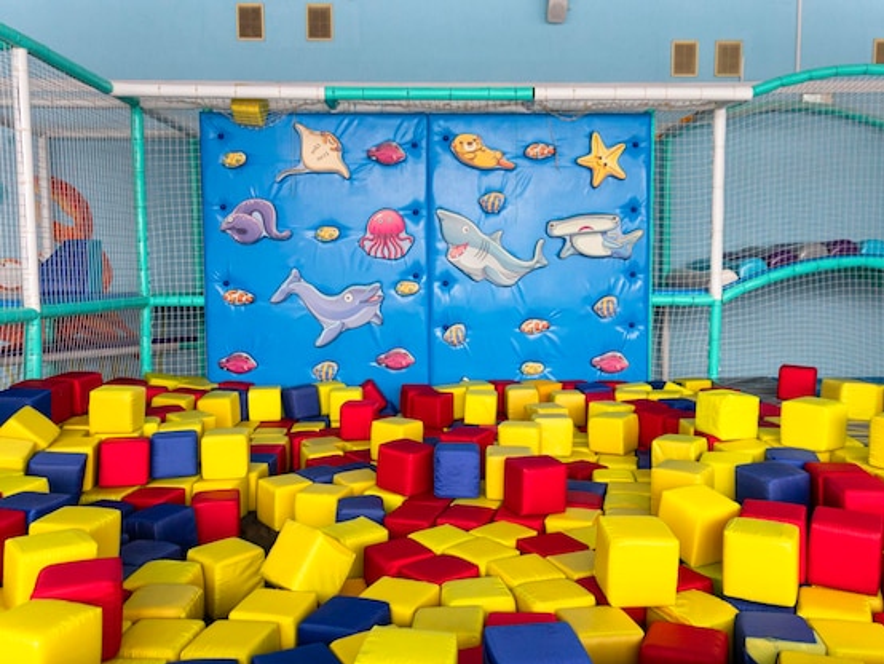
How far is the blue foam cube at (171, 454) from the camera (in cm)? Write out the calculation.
Edges: (174, 430), (174, 478)
Actual size: about 18.0 cm
Size in pixels = 478 - 430 = 48 px
Focal length: about 770 px
Distance from the camera = focal length * actual size / size in pixels = 770 * 18.0 / 48 = 288.8 cm
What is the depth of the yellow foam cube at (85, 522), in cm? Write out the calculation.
Edges: (29, 525), (121, 535)
Actual size: about 24.2 cm
Size in pixels = sqrt((121 - 29)^2 + (535 - 525)^2) = 93 px
Distance from the camera = focal length * actual size / size in pixels = 770 * 24.2 / 93 = 200.4 cm
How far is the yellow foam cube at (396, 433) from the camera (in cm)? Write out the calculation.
Edges: (369, 448), (423, 423)
Actual size: about 24.9 cm
Size in pixels = sqrt((423 - 369)^2 + (448 - 423)^2) = 60 px
Distance from the camera = focal length * actual size / size in pixels = 770 * 24.9 / 60 = 319.6 cm
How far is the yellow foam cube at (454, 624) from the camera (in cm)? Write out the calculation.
Edges: (411, 626), (483, 626)
Actual size: about 16.7 cm
Size in pixels = 483 - 411 = 72 px
Distance from the camera = focal length * actual size / size in pixels = 770 * 16.7 / 72 = 178.6 cm
